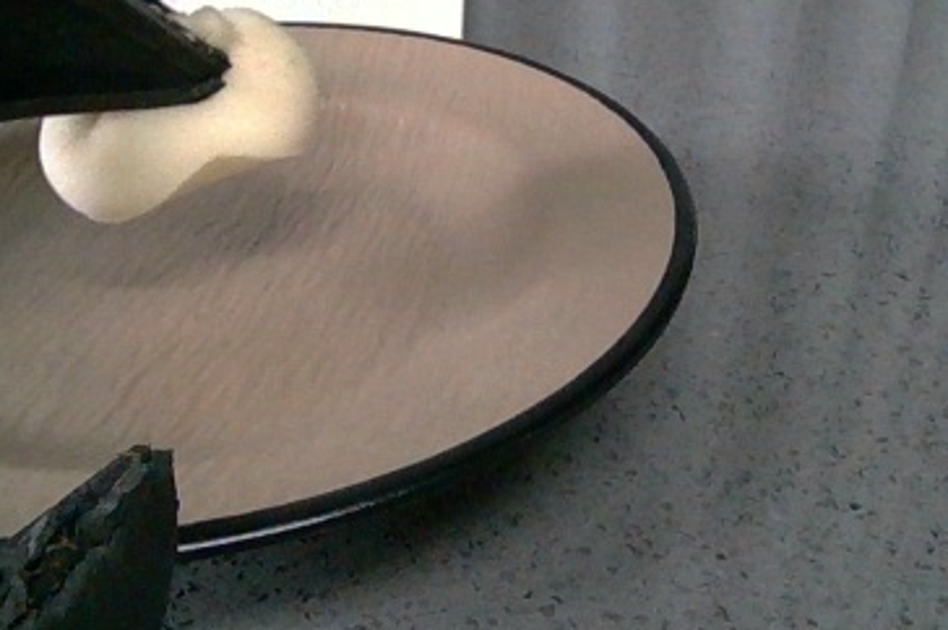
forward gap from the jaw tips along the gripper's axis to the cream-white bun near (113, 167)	13.2 cm.
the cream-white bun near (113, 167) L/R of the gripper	Left.
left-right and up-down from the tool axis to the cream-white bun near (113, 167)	9.3 cm to the left, 3.0 cm down.
